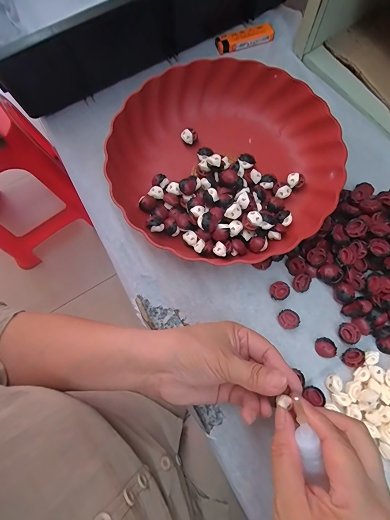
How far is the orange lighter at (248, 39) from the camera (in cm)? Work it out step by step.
Endpoints: (215, 46), (273, 30)
Actual span ≈ 8.5 cm
Apparent span = √((273 - 215)² + (46 - 30)²) = 60 px
Focal length ≈ 280 px
Distance = focal length × actual span / apparent span = 280 × 8.5 / 60 = 39.7 cm
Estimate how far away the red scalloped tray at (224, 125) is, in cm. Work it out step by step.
Endpoints: (104, 161), (346, 161)
Actual span ≈ 27.4 cm
Apparent span = 346 - 104 = 242 px
Distance = focal length × actual span / apparent span = 280 × 27.4 / 242 = 31.7 cm
